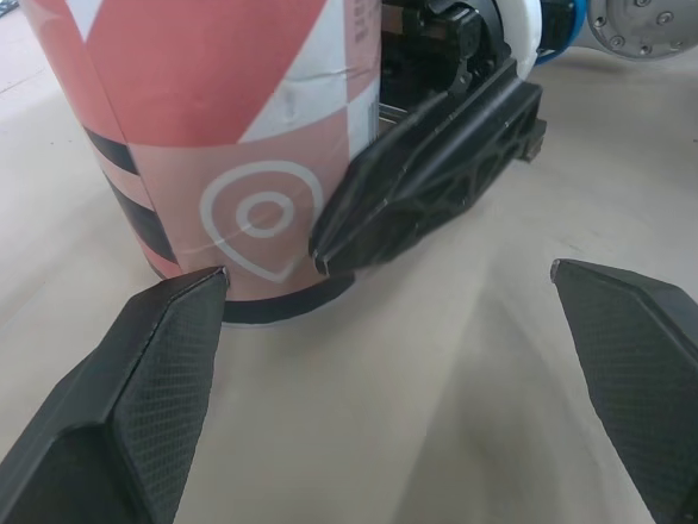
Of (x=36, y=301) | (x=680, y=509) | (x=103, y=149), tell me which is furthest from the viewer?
(x=36, y=301)

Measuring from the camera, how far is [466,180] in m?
0.107

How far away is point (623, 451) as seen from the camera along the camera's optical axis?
76 mm

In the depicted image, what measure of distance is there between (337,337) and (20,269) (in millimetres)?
113

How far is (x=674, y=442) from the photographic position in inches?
2.51

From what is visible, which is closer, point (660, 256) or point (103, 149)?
point (103, 149)

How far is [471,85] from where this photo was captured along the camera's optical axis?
0.393 ft

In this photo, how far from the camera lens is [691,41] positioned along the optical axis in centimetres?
18.4

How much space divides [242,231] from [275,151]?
0.80 inches

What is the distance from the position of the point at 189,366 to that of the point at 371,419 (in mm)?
51

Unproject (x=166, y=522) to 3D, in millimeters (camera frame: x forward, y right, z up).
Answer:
(67, -26, -37)

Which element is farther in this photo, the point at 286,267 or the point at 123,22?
the point at 286,267

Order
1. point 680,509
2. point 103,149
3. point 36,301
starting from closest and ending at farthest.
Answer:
point 680,509
point 103,149
point 36,301

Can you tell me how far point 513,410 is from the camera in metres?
0.112

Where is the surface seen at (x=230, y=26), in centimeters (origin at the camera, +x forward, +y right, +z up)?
(7.2, -1.8, 3.6)

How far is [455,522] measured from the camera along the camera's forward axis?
0.312ft

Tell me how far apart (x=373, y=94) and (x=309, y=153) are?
0.019m

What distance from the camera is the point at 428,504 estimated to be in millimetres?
98

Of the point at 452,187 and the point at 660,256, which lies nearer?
the point at 452,187

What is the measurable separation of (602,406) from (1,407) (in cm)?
14.1

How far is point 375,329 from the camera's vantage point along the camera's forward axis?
0.433 ft

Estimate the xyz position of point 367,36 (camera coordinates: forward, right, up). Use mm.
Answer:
(89, 4, 43)

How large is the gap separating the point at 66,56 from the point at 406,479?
0.343ft
